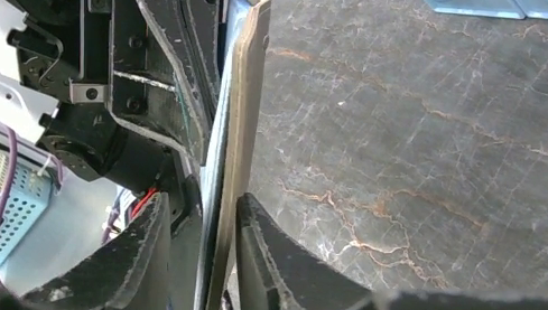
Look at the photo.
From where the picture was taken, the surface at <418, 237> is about 0.291 m away.
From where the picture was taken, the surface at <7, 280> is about 0.778 m away.
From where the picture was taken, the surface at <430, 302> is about 0.036 m away.
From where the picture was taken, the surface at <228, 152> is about 0.135 m away.
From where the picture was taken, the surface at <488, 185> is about 0.278 m away.
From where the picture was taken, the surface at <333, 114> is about 0.396 m away.
